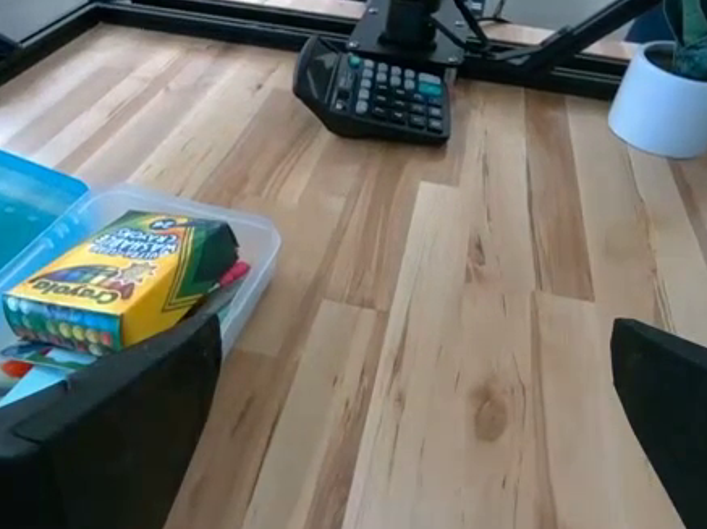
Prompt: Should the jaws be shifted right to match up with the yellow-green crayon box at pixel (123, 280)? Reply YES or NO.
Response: NO

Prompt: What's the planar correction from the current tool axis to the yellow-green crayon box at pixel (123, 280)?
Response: 13.9 centimetres to the left, 4.8 centimetres down

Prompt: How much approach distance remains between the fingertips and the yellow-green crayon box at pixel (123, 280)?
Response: approximately 14.6 centimetres

